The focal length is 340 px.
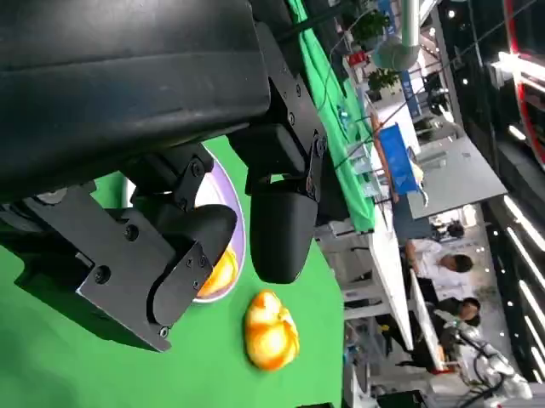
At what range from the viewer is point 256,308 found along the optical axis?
45.1 cm

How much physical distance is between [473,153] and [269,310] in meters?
1.516

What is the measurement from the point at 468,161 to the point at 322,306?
1.230 m

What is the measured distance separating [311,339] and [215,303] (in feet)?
0.935

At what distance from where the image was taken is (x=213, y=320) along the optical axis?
0.391 meters

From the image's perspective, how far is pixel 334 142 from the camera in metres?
0.920

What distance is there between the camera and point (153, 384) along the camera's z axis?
0.296 metres

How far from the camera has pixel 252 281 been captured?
0.492 meters

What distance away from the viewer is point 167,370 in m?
0.313

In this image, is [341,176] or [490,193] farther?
[490,193]

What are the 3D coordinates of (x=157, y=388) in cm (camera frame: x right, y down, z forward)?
(-10.7, 16.5, 29.8)

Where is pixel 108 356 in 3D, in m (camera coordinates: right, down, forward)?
(-0.135, 0.122, 0.266)

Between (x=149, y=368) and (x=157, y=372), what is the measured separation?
11 millimetres

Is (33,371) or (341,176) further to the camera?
(341,176)

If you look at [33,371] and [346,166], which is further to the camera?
[346,166]

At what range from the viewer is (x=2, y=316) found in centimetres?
21.1

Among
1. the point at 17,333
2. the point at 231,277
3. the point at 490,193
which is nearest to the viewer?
the point at 17,333

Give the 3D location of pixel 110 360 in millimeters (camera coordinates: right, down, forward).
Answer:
(-134, 125, 266)

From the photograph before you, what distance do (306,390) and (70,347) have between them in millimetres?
414

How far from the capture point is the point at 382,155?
3.416 feet

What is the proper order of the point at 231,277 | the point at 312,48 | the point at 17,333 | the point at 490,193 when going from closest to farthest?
the point at 17,333 → the point at 231,277 → the point at 312,48 → the point at 490,193

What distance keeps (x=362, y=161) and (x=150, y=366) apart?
2.683ft

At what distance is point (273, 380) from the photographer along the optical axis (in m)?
0.467
